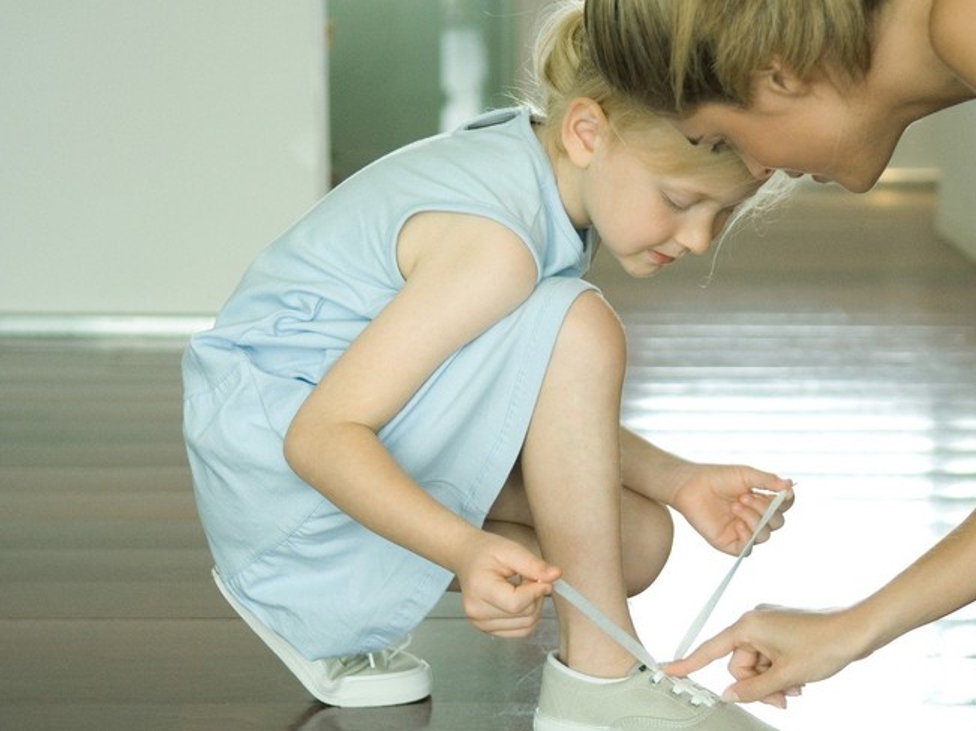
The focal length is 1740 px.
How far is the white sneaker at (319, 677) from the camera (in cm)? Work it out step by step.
Opposite edges: (216, 587), (431, 672)
Physical size across the view ≈ 19.1 cm
Size in pixels = √((431 − 216)² + (672 − 587)²) = 231 px
Distance from the camera = focal length × physical size / size in pixels = 1740 × 19.1 / 231 = 143.9 cm
